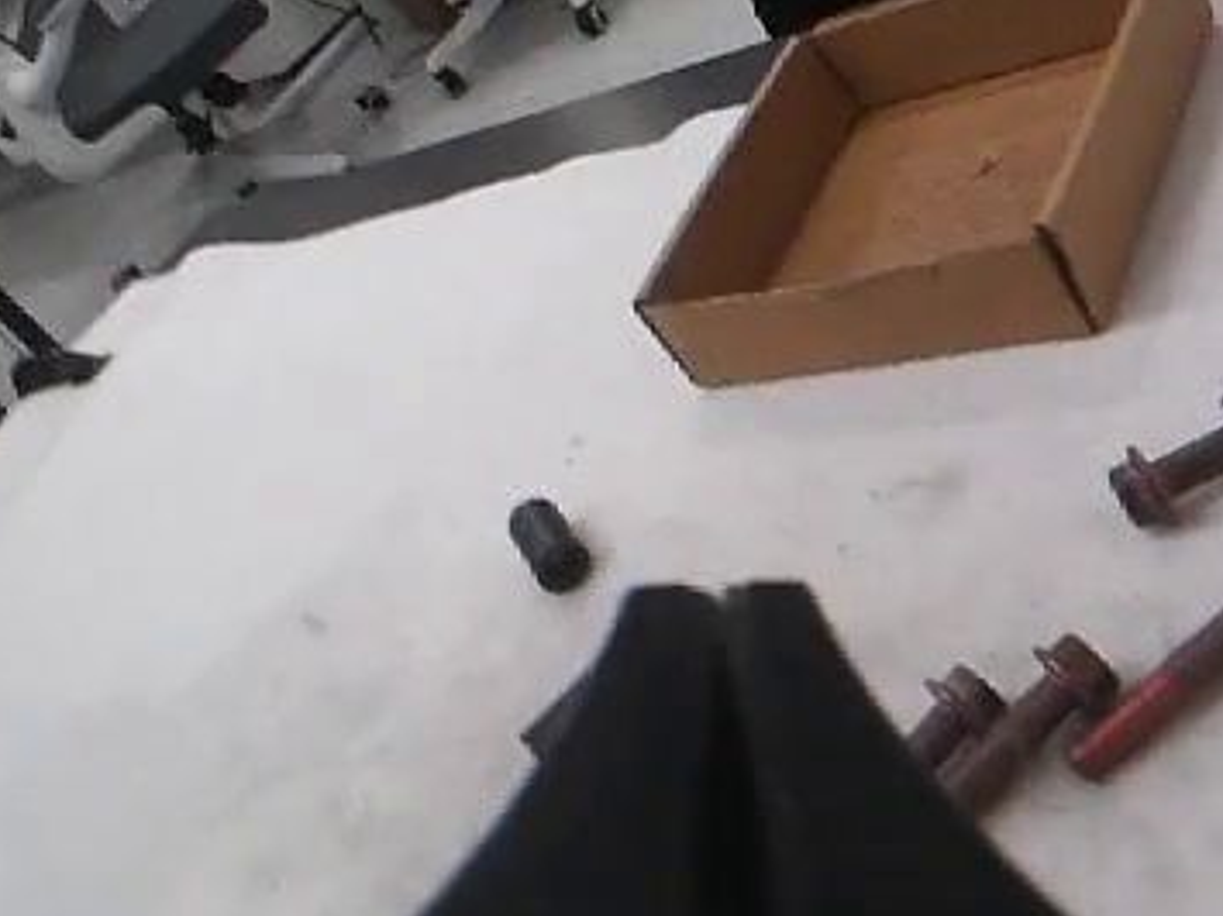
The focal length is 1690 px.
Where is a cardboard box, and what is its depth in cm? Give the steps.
Position in the image: (931, 184)
Edges: (652, 272), (1182, 108)
Size in pixels = √((1182 - 652)² + (272 - 108)²) = 555 px
Physical size ≈ 17.2 cm
Distance from the camera = focal length × physical size / size in pixels = 1690 × 17.2 / 555 = 52.4 cm
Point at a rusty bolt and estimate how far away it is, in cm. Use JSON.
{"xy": [1080, 683], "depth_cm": 35.2}
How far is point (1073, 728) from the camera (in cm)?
35.5
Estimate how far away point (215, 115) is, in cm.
330.1
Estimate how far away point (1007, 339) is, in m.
0.461
